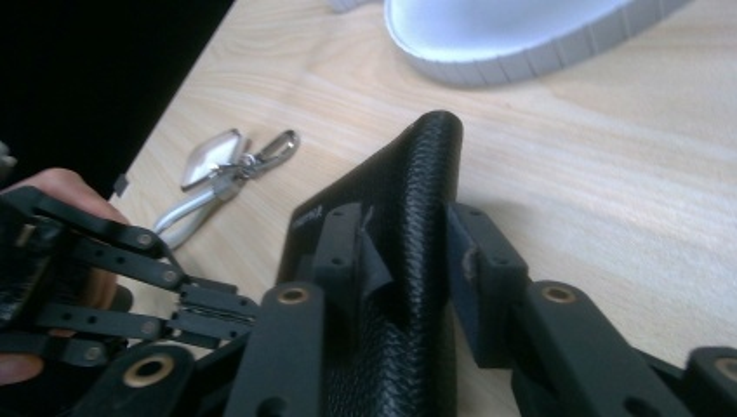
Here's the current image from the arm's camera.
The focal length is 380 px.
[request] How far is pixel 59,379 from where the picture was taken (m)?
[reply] 0.156
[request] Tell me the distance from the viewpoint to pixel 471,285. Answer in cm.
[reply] 7.8
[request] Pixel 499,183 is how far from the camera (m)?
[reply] 0.143
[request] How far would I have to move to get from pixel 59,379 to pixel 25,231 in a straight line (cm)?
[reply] 6.4
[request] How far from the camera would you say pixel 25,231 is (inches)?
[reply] 6.3
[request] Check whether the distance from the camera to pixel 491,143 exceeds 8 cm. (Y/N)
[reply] Y
